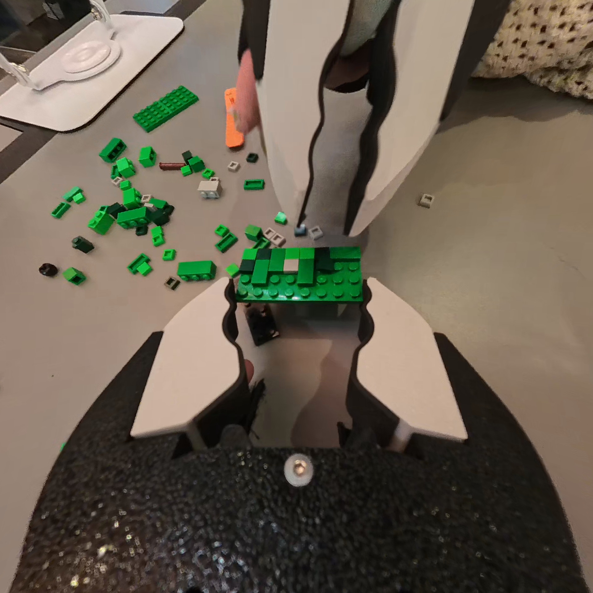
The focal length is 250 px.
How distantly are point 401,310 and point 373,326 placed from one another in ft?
0.056

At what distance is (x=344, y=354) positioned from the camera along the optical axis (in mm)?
145

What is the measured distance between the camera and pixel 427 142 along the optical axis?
0.104 meters

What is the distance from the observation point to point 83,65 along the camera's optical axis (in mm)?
299

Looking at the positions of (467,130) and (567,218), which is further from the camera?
(467,130)

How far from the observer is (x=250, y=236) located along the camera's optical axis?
179 millimetres

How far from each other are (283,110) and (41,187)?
0.932 feet

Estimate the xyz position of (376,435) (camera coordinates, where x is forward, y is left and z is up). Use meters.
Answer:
(0.069, -0.022, -0.038)

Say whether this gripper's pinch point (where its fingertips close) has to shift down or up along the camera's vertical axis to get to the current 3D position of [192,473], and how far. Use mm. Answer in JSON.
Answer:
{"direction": "down", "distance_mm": 44}

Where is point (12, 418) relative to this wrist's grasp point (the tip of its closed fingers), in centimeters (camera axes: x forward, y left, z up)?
(1.1, 17.8, -8.5)

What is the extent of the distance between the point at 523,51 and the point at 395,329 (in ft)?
0.786

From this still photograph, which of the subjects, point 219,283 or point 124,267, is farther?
point 124,267

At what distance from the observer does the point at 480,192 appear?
174mm

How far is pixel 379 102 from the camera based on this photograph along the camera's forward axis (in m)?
0.104

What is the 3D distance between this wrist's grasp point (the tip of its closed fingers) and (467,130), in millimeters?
189

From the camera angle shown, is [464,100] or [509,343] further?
[464,100]

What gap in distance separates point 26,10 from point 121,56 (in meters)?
3.565

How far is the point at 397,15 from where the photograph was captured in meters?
0.085

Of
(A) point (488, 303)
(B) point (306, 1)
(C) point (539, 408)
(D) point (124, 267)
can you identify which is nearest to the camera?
(B) point (306, 1)

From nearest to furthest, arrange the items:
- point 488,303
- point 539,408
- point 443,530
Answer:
point 443,530, point 539,408, point 488,303

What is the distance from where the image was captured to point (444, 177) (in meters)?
0.183

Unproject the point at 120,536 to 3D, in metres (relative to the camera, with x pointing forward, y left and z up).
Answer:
(0.041, 0.029, -0.040)

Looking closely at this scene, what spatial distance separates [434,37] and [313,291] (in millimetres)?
105

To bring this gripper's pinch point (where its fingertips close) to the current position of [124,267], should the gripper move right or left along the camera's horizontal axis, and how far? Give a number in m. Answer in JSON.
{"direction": "left", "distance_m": 0.132}

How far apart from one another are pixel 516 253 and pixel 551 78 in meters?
0.162

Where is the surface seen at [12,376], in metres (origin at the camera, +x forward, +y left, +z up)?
(0.166, 0.190, -0.054)

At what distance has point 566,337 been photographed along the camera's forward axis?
13.3cm
